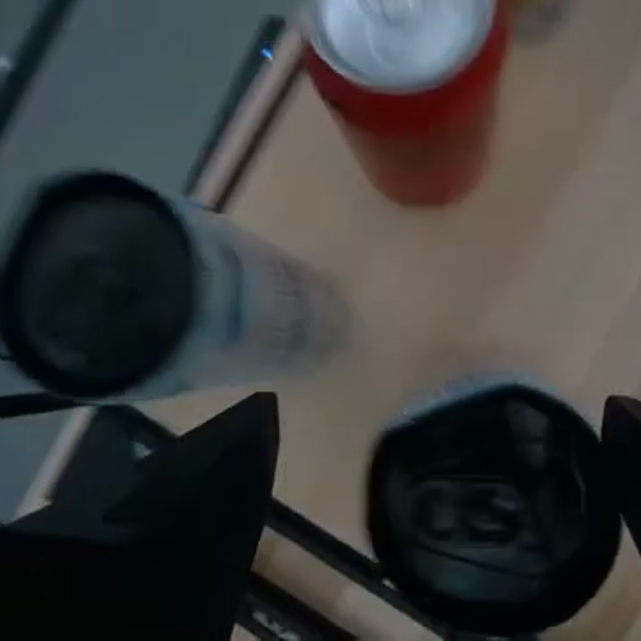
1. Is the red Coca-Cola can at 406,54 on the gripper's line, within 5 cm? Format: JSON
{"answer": false}
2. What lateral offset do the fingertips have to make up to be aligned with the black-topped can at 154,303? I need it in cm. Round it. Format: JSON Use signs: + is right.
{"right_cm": -7}
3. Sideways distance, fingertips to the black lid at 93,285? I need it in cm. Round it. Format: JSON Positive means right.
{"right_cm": -8}
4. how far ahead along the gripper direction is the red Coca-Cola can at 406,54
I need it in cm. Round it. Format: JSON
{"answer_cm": 8}
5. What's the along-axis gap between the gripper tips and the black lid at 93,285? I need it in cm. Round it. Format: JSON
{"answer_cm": 3}
